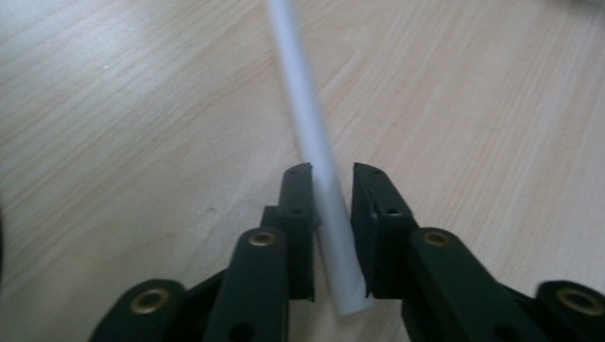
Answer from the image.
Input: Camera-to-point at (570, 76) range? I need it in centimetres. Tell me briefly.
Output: Maybe 15 centimetres.
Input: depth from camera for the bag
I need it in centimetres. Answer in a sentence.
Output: I can't spot any bag.
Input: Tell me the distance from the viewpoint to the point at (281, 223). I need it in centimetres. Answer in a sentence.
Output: The point at (281, 223) sits about 7 centimetres away.
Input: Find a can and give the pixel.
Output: I don't see the can anywhere in the frame.
